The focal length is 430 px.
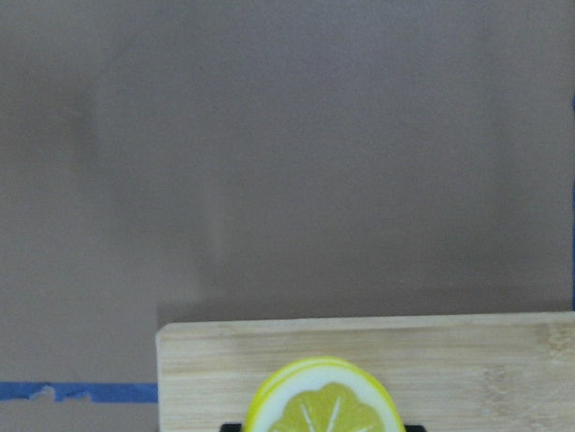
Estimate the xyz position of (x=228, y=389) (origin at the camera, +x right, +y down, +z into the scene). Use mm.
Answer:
(-28, 82, 203)

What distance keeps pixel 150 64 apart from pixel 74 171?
6.8 centimetres

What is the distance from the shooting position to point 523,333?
198 millimetres

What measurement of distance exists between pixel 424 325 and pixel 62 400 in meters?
0.189

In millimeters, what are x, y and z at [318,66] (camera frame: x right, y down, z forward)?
(16, -75, 216)

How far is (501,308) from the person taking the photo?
8.41 inches

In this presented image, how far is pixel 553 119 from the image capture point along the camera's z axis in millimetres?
211

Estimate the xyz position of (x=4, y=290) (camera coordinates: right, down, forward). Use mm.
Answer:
(-149, 40, 226)

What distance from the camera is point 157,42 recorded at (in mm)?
220

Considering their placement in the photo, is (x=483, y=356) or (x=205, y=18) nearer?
(x=483, y=356)

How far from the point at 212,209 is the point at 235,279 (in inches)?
1.50

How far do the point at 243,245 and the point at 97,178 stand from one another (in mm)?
84

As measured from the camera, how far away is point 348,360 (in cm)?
20.0

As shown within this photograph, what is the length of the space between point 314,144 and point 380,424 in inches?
5.08

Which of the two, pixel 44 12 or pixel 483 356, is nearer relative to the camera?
pixel 483 356

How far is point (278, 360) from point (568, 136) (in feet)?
0.586

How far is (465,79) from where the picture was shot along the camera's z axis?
213 millimetres

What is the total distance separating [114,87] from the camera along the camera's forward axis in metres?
0.221

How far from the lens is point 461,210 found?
8.44 inches

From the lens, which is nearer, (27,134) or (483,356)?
(483,356)

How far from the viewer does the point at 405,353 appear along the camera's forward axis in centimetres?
20.0
